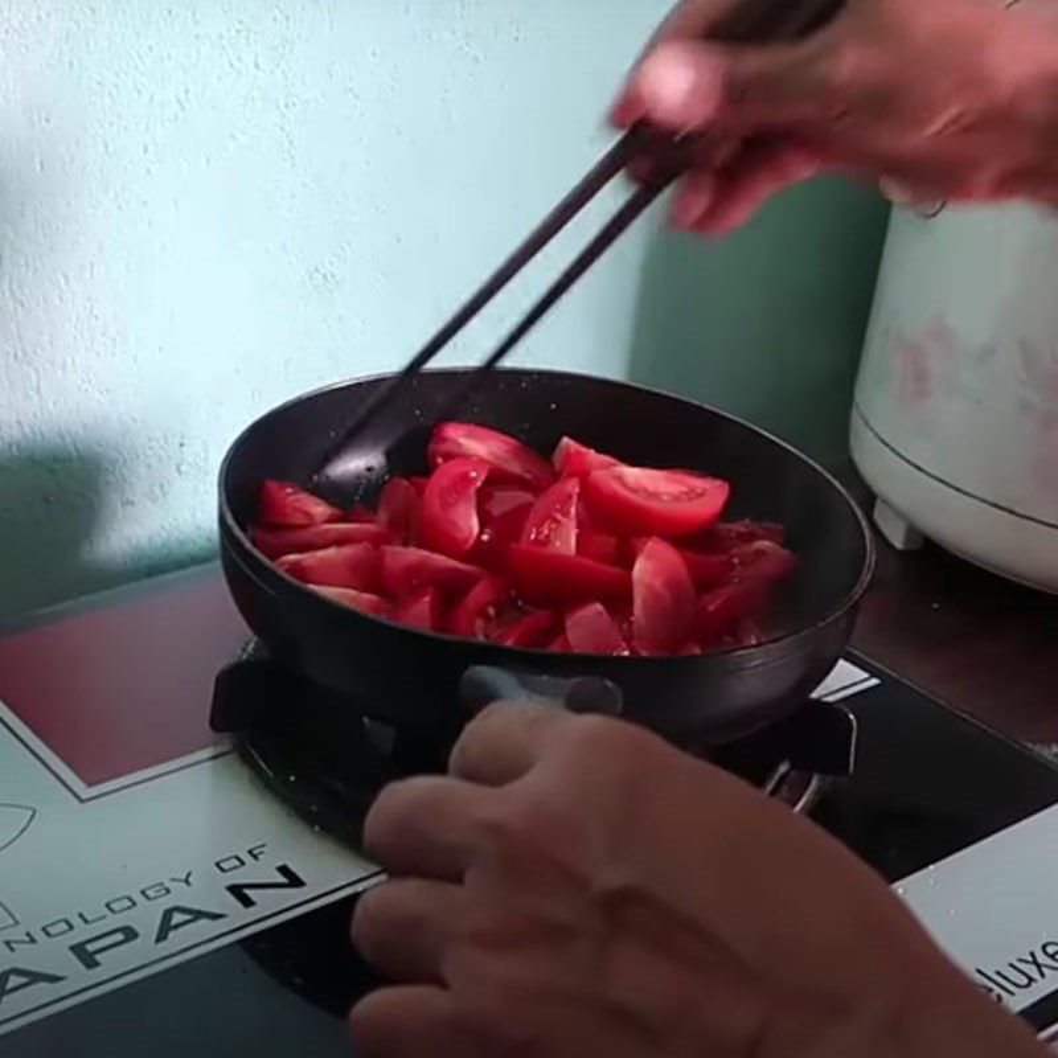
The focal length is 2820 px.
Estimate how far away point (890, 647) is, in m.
1.207
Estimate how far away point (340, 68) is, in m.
1.117
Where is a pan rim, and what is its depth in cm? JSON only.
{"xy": [534, 652], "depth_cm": 92.5}
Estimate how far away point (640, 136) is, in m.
0.960
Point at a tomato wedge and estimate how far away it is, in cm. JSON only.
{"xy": [653, 500], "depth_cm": 108.8}
